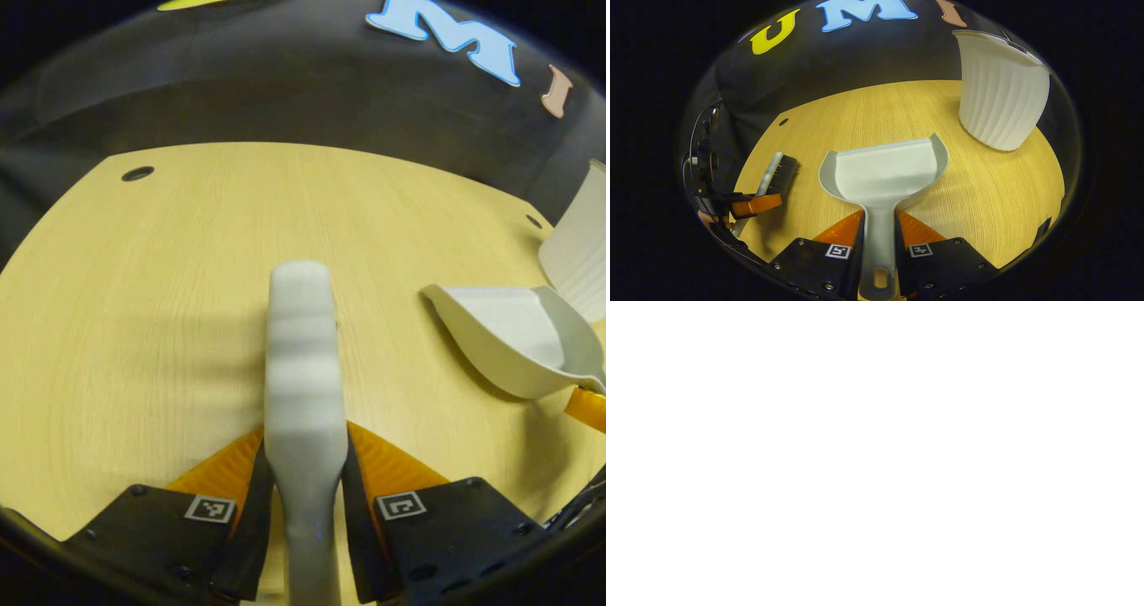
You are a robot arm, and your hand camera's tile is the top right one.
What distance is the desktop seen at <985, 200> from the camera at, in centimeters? around 13.8 cm
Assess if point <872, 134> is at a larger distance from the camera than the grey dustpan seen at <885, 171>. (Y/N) Y
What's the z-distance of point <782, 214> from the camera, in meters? around 0.179 m
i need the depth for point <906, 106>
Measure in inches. around 12.2 in
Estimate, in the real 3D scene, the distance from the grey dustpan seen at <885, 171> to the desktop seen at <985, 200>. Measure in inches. around 6.7 in
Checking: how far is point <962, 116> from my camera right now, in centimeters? around 22.1 cm
